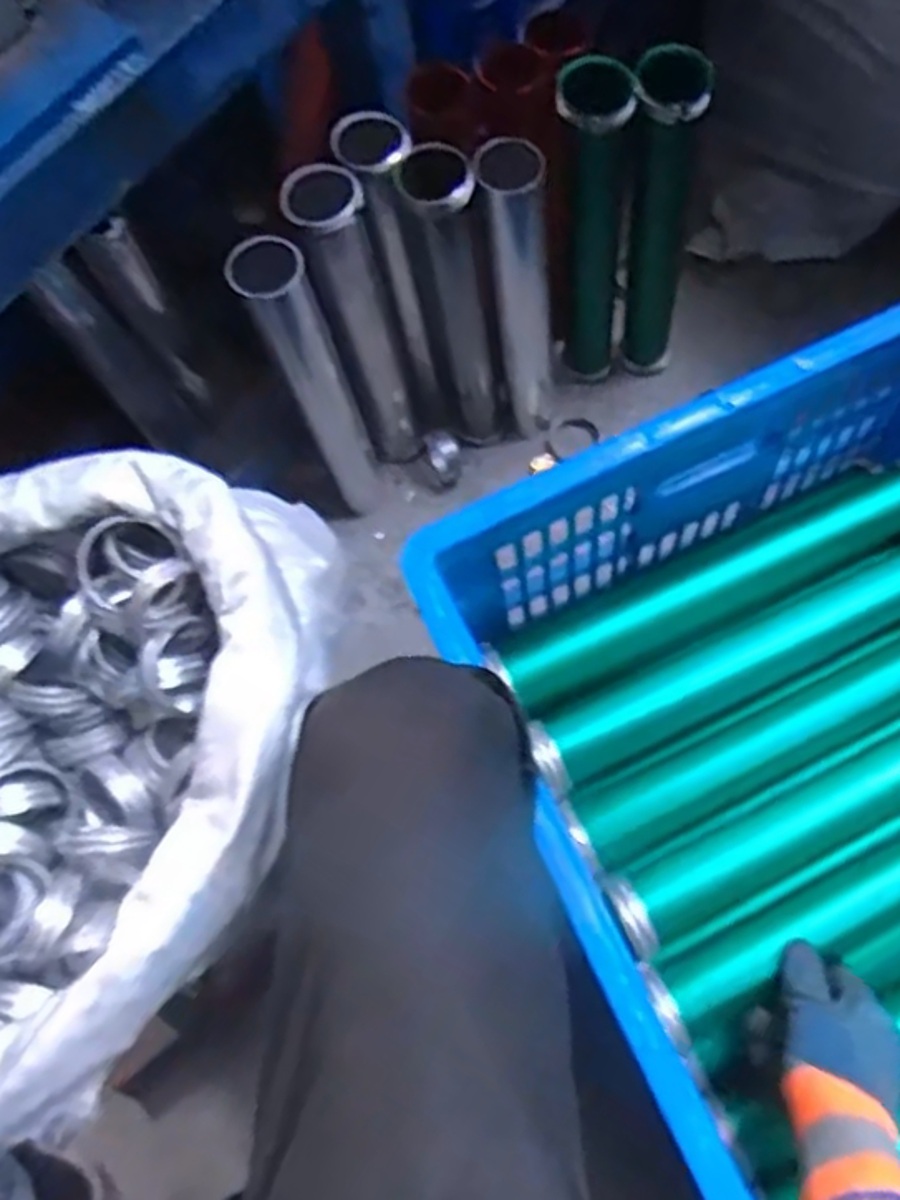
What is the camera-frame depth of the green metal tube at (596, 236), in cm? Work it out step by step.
Edges: (596, 54), (596, 378)
Real size across the view ≈ 31.0 cm
Apparent size = 378 - 54 = 324 px
Focal length ≈ 950 px
Depth = focal length * real size / apparent size = 950 * 31.0 / 324 = 90.9 cm
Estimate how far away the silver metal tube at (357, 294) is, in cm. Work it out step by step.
Edges: (305, 166), (419, 452)
Real size across the view ≈ 29.0 cm
Apparent size = sqrt((419 - 305)^2 + (452 - 166)^2) = 308 px
Depth = focal length * real size / apparent size = 950 * 29.0 / 308 = 89.4 cm
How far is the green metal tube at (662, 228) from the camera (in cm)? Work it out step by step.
Edges: (674, 42), (658, 369)
Real size across the view ≈ 31.7 cm
Apparent size = sqrt((674 - 658)^2 + (369 - 42)^2) = 327 px
Depth = focal length * real size / apparent size = 950 * 31.7 / 327 = 92.1 cm
